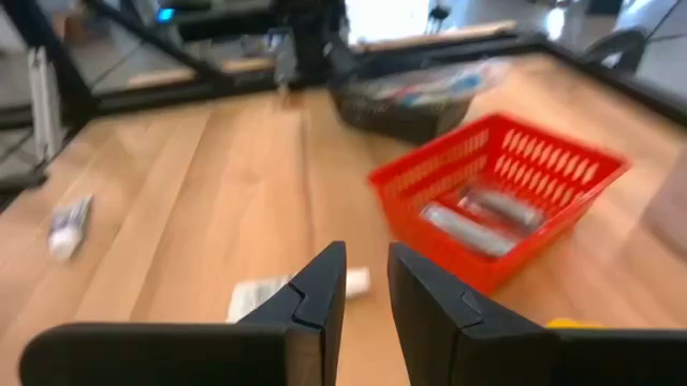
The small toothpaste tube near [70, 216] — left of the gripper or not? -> yes
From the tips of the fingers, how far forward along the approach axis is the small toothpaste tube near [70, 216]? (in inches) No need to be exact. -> approx. 8 in
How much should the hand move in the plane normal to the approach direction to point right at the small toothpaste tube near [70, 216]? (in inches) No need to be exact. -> left: 11 in and down: 3 in
